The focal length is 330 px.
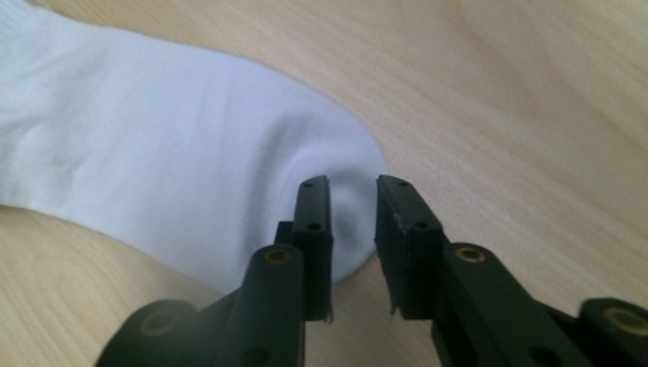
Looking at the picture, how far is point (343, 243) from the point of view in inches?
3.91

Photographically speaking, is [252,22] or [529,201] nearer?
[529,201]

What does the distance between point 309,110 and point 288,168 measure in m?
0.022

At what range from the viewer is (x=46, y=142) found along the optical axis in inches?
5.53

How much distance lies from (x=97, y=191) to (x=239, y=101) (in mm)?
70

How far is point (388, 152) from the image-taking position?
0.122 meters

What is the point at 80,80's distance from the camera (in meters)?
0.142

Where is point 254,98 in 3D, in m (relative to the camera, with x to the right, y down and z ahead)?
(-0.027, -0.032, 0.128)

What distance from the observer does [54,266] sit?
0.436 feet

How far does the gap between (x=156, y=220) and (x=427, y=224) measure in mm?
105

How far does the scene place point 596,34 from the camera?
117 mm

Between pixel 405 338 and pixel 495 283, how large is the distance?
0.063 metres

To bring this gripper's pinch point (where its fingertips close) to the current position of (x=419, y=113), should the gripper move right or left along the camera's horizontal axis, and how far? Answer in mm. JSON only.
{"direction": "right", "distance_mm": 26}

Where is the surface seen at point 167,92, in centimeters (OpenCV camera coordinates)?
(-6.4, -3.7, 13.6)

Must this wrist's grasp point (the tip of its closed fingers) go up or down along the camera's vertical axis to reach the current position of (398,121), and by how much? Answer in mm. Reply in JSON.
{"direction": "up", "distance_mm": 29}

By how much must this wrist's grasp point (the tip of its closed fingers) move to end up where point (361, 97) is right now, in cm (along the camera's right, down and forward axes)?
(0.6, -3.9, 1.4)

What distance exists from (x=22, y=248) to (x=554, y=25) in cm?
22.4

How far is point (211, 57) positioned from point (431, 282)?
11.7cm

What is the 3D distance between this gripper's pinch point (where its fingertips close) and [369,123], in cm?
3.2

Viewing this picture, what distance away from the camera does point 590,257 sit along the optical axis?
110mm

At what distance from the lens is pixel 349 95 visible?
0.127 meters

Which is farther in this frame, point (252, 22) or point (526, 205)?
point (252, 22)

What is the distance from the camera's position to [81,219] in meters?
0.134

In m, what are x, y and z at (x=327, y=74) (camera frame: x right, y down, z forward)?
(0.002, -0.042, 0.129)
